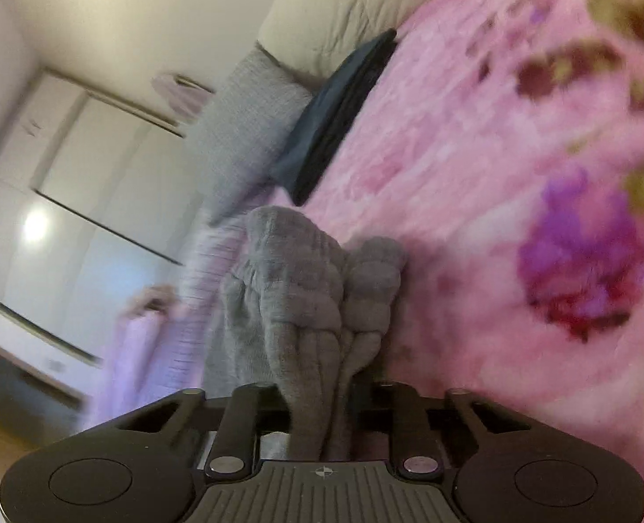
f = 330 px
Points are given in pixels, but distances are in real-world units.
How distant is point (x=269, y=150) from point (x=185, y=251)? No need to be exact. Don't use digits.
one hundred sixty-six centimetres
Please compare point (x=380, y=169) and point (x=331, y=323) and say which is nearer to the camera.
point (x=331, y=323)
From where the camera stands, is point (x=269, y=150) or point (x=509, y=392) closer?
point (x=509, y=392)
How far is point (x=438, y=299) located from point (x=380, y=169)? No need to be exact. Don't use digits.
seventeen centimetres
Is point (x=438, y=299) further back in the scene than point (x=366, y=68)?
nope
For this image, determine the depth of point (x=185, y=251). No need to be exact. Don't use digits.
two hundred sixteen centimetres
